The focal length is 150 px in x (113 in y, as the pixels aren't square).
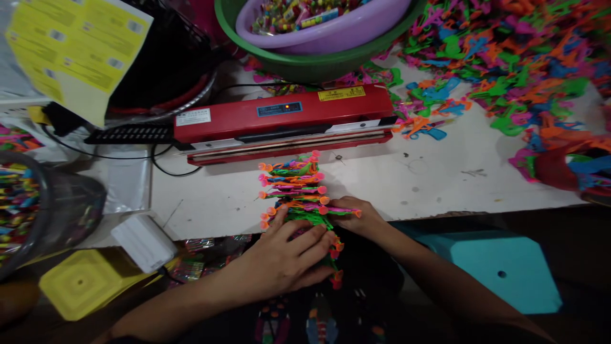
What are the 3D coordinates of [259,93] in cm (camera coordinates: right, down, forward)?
(-10.6, -28.0, 40.5)

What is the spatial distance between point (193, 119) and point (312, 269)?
1.288 ft

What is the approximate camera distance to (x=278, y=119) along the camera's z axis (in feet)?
0.964

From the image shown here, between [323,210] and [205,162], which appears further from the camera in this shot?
[205,162]

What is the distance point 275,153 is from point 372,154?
232 mm

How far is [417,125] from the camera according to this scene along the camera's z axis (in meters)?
0.359

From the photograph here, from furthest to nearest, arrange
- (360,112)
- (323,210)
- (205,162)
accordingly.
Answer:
(205,162) > (360,112) > (323,210)

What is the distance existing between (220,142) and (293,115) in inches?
6.07

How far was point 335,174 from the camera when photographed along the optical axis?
358 mm

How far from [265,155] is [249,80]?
310 millimetres

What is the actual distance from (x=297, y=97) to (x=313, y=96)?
32 millimetres

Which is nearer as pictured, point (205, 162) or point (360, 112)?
point (360, 112)

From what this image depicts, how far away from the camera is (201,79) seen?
0.308 m

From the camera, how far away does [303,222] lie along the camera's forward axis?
20.0cm

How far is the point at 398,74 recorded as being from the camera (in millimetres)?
383

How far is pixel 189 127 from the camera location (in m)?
0.301

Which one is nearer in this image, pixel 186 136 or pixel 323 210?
pixel 323 210

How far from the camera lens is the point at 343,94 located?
294mm

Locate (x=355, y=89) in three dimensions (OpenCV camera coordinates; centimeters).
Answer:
(11.1, -21.4, 29.6)

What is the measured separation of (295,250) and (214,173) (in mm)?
314

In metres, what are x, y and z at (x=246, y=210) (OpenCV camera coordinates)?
(-0.122, 0.116, 0.350)

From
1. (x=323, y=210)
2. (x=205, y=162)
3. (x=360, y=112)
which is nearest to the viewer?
(x=323, y=210)

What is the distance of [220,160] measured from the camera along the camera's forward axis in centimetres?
32.5
